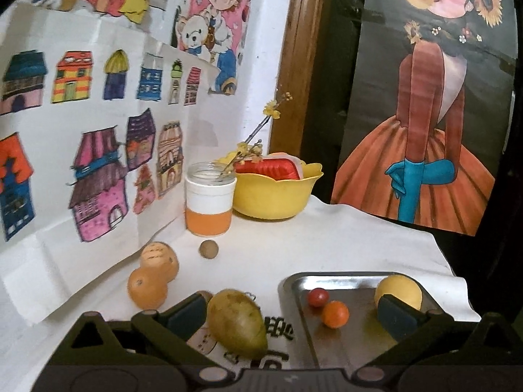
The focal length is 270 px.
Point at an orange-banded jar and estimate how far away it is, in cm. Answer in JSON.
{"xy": [209, 199], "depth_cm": 39.5}
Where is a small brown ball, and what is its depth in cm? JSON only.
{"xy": [208, 249], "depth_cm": 36.7}
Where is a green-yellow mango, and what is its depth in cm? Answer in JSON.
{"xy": [237, 322], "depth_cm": 21.9}
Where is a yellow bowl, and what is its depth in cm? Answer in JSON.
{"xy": [277, 194], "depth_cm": 46.0}
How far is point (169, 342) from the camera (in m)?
0.07
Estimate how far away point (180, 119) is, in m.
0.35
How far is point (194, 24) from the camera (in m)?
0.29
